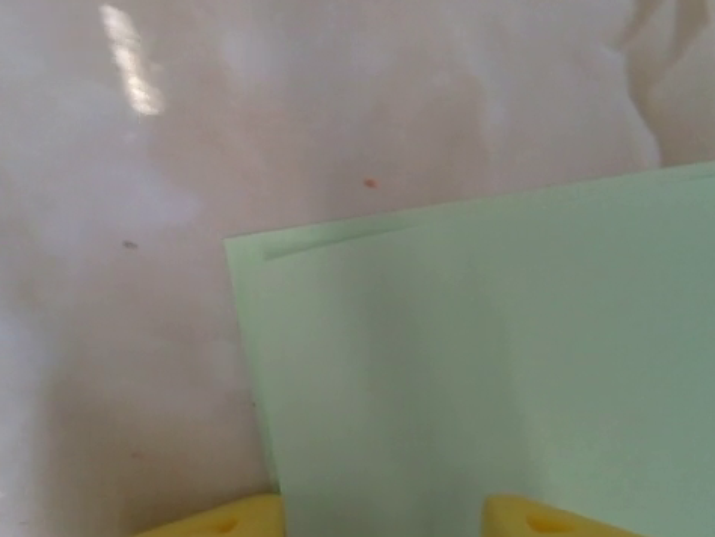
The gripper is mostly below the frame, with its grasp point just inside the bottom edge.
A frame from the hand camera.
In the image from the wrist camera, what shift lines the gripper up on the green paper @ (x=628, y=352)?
46 mm to the right / 15 mm up
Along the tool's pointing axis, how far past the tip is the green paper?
27 mm
